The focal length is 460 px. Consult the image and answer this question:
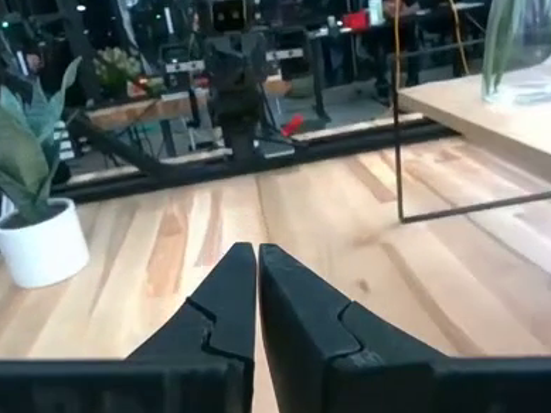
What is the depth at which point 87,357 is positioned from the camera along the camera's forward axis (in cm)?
38.1

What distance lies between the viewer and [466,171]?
2.051 feet

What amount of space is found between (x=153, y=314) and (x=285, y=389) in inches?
14.43

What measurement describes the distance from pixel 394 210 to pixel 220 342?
0.515m

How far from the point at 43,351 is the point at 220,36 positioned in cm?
41.0

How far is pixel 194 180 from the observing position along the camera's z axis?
75.3 centimetres

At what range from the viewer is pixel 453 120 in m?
0.362

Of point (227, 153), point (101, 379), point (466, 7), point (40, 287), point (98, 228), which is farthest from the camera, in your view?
point (466, 7)

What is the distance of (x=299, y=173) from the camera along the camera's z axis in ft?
2.362

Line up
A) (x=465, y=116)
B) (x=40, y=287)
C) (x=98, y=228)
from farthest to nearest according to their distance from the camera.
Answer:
(x=98, y=228), (x=40, y=287), (x=465, y=116)

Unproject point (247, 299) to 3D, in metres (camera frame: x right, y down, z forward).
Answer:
(-0.005, 0.015, 0.077)

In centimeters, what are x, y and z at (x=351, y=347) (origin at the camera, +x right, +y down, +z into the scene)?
(1.0, 1.9, 6.4)

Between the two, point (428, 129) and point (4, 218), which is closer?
point (4, 218)

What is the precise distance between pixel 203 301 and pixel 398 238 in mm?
444

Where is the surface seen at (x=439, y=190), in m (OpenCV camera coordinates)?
(0.198, -0.021, 0.587)

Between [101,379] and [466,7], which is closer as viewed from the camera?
[101,379]

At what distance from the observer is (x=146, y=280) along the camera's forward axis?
485 millimetres

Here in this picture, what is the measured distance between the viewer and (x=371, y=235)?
51.0 centimetres

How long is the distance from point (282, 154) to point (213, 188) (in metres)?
0.129

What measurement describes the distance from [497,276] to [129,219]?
1.511 ft

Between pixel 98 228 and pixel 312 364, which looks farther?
pixel 98 228

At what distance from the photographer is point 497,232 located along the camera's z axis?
479 millimetres

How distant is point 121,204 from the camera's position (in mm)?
713
